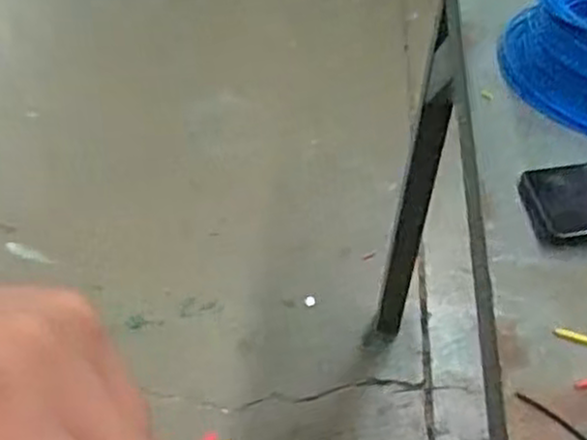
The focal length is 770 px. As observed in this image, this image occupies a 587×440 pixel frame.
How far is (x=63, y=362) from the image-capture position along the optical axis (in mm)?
192

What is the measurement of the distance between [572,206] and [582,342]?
0.412 feet

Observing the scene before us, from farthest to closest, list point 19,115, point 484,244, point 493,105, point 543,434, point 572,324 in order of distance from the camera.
1. point 19,115
2. point 493,105
3. point 484,244
4. point 572,324
5. point 543,434

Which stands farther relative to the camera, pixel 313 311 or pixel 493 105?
pixel 313 311

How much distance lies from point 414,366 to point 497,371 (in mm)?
765

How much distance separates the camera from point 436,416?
1.15 metres

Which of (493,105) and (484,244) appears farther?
(493,105)

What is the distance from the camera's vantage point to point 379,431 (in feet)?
3.67

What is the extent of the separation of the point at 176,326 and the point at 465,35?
0.70m

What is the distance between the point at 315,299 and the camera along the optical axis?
1.28 meters

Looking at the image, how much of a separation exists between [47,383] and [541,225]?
0.43 meters

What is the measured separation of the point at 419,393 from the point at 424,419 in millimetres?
44

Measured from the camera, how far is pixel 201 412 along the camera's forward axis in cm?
112.8

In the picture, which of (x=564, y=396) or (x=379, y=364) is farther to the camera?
(x=379, y=364)

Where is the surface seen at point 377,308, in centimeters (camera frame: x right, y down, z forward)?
(13.8, 14.4, 126.1)

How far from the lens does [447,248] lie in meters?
1.41

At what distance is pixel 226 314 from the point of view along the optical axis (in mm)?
1254

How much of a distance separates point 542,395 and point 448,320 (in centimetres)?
83.6

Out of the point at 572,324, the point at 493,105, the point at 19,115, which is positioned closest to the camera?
the point at 572,324

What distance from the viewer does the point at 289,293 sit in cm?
126.7

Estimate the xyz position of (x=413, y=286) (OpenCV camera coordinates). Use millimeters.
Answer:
(198, 110, 1267)

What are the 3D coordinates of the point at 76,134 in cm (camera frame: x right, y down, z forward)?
(-41.4, -16.3, 153.3)

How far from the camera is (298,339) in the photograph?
48.22 inches
